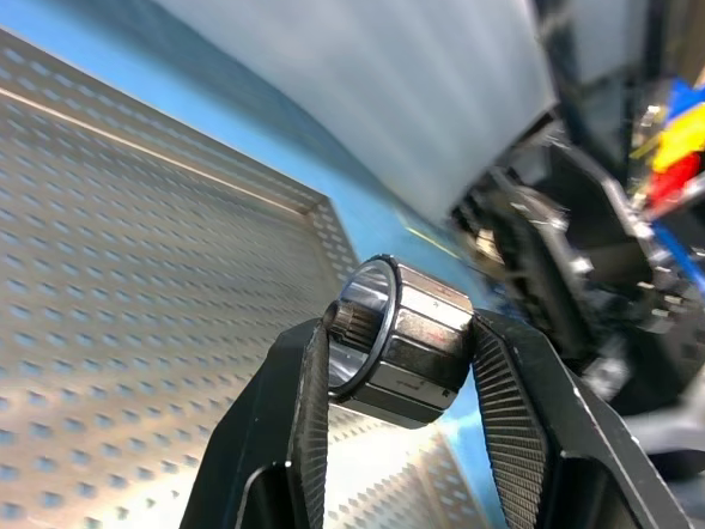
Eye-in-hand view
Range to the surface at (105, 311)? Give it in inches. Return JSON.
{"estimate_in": 10.9}
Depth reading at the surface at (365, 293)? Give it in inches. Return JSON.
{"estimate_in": 4.4}
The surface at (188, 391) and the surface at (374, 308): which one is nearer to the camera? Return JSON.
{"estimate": "surface at (374, 308)"}
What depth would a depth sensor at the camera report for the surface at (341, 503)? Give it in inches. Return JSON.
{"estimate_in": 13.5}
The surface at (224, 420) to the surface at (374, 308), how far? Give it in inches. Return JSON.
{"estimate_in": 1.8}
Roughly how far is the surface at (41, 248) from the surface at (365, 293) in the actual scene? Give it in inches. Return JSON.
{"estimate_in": 9.3}
